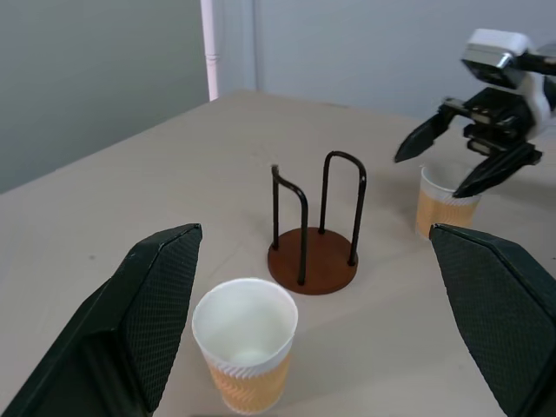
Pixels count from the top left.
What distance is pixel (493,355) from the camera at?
About 0.073 m.
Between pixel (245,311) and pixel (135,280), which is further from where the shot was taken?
Pixel (245,311).
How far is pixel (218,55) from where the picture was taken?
About 1.033 m.
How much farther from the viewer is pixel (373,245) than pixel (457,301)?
About 0.327 m.
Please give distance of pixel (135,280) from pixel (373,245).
About 0.377 m.
